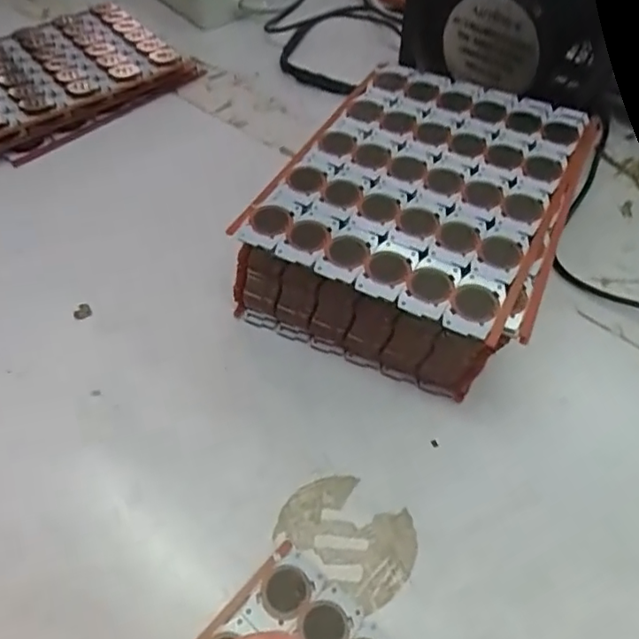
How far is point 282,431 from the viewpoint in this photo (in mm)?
261

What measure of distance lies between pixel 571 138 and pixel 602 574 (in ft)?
0.64

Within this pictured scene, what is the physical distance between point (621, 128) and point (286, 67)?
0.756 feet

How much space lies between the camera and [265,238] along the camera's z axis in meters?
0.24

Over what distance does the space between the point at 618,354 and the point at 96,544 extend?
0.801 feet

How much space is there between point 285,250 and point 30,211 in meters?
0.22

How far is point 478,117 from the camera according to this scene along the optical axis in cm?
29.2

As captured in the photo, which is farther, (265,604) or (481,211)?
(481,211)

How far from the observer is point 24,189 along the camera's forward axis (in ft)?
1.19

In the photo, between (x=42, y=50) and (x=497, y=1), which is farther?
(x=42, y=50)

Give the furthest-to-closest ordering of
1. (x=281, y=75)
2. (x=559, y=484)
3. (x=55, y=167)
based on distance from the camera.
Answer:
1. (x=281, y=75)
2. (x=55, y=167)
3. (x=559, y=484)

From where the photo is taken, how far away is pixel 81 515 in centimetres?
23.2

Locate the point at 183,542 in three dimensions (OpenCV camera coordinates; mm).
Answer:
(-53, 88, 230)

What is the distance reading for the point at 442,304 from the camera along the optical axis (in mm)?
221

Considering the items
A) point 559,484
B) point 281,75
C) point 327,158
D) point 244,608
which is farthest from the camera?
point 281,75

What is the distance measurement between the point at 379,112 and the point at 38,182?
0.706ft

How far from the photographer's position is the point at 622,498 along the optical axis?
240 mm

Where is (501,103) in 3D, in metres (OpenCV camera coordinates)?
(0.093, -0.110, 0.299)

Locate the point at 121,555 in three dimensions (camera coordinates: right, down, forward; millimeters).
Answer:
(-76, 91, 225)

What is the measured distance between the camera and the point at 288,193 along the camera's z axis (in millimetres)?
260

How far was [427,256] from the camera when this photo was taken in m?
0.24

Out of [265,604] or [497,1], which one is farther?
[497,1]

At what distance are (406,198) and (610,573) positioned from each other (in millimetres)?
170
